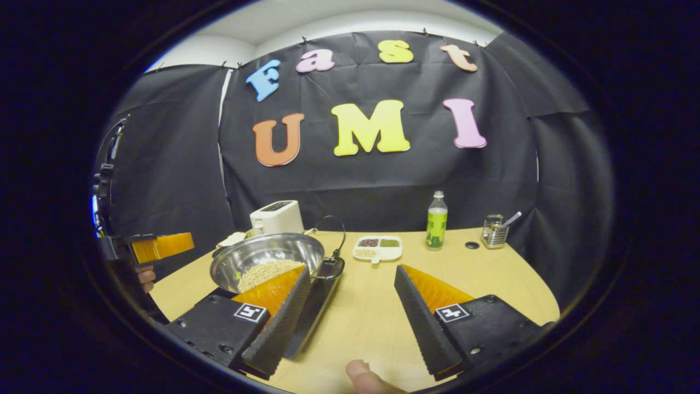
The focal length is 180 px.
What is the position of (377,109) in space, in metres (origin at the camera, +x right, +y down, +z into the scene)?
(0.130, -0.516, 0.757)

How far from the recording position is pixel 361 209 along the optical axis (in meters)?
0.845

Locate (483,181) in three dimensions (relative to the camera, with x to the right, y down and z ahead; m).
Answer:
(0.647, -0.111, 0.681)

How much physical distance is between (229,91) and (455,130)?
1.350m

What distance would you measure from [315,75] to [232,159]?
70.8cm

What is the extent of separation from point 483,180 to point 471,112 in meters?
0.398

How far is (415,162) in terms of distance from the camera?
2.483 feet

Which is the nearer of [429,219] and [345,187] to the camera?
[429,219]

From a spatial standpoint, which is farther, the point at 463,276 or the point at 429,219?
the point at 429,219

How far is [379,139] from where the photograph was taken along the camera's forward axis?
2.581 feet

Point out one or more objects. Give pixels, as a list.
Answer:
- pot (268, 260)

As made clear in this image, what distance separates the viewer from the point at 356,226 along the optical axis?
0.868 meters

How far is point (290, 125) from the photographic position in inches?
31.05

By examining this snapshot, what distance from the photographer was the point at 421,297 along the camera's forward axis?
0.283 ft

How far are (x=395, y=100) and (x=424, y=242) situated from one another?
75.8 centimetres

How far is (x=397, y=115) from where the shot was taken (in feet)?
2.436

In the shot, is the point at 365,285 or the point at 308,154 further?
the point at 308,154

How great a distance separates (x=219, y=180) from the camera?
0.790 m
